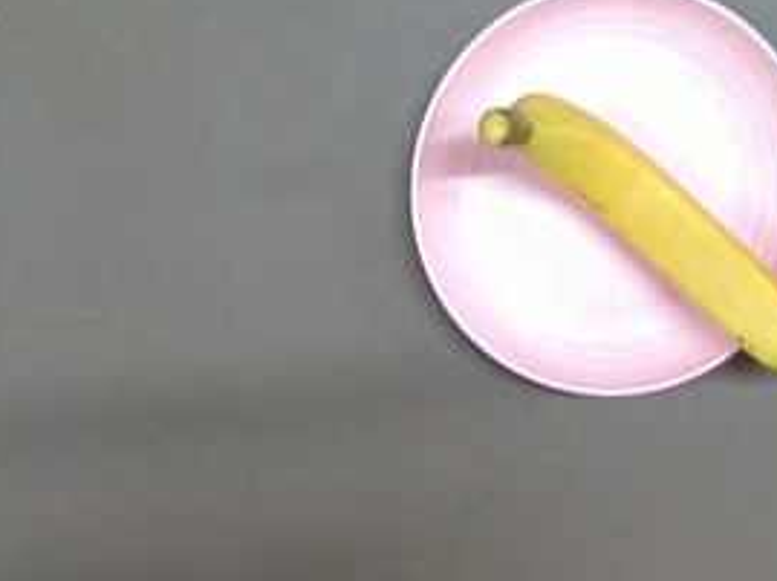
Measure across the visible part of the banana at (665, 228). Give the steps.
True span ≈ 3.5 cm
Opposite edges: (641, 258), (691, 198)
Span in the image = √((691 - 641)² + (258 - 198)²) = 78 px
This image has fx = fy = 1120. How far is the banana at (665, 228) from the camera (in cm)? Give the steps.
Distance from the camera = focal length × true span / span in the image = 1120 × 3.5 / 78 = 50.3 cm
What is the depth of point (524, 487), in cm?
59.6
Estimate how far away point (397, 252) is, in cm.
57.2
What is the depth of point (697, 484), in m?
0.592
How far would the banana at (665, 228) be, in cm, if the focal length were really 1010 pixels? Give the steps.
Distance from the camera = focal length × true span / span in the image = 1010 × 3.5 / 78 = 45.3 cm
